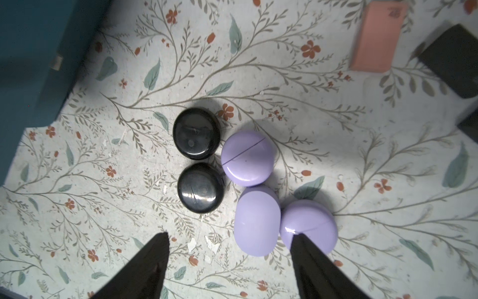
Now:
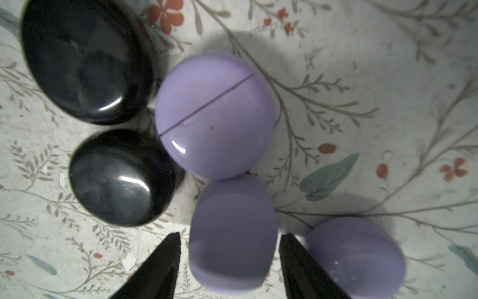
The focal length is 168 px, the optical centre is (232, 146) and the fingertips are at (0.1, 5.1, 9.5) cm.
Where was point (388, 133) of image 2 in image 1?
[338, 164]
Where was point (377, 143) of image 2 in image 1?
[333, 170]
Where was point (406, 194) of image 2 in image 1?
[359, 201]
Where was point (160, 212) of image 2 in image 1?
[217, 208]
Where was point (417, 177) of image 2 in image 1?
[362, 190]
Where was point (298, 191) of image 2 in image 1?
[293, 198]
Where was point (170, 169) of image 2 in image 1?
[223, 183]
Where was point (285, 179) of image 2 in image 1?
[285, 190]
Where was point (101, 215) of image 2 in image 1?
[190, 206]
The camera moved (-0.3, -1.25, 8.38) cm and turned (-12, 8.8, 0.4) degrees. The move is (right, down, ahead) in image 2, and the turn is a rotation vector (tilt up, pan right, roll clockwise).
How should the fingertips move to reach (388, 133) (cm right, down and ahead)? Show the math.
In image 1: (338, 164)
Lens distortion: small
Without the rotation = (338, 164) rotated by (12, -8.8, -0.4) degrees = (305, 128)
Disparity in x = 305 − 388 = -83 px
Pixels from centre = 305 − 232 = 73 px
Depth = (focal length × move right − pixels from centre × move ahead) / disparity = (168 × (-0.3) − 73 × 8.38) / (-83) = (-50.4 − 611.74) / (-83) = -662.14 / (-83) = 8.0 cm
Right of the camera = (x − centre x) × depth / focal length = (388 − 232) × 8.0 / 168 = 7.4 cm
Down from the camera = (y − centre y) × depth / focal length = (133 − 146) × 8.0 / 168 = -0.6 cm
Offset = (right, down, depth) − fingertips = (7.4, -0.6, 8.0) − (0.1, 5.1, 9.5) = (7.3, -5.7, -1.5) cm
Would closing now pinch that exact spot? no
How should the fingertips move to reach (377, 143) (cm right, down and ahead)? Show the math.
In image 1: (333, 170)
Lens distortion: small
Without the rotation = (333, 170) rotated by (12, -8.8, -0.4) degrees = (300, 134)
Disparity in x = 300 − 377 = -77 px
Pixels from centre = 300 − 232 = 68 px
Depth = (focal length × move right − pixels from centre × move ahead) / disparity = (168 × (-0.3) − 68 × 8.38) / (-77) = (-50.4 − 569.84) / (-77) = -620.24 / (-77) = 8.1 cm
Right of the camera = (x − centre x) × depth / focal length = (377 − 232) × 8.1 / 168 = 7.0 cm
Down from the camera = (y − centre y) × depth / focal length = (143 − 146) × 8.1 / 168 = -0.1 cm
Offset = (right, down, depth) − fingertips = (7.0, -0.1, 8.1) − (0.1, 5.1, 9.5) = (6.9, -5.2, -1.4) cm
Would closing now pinch that exact spot? no
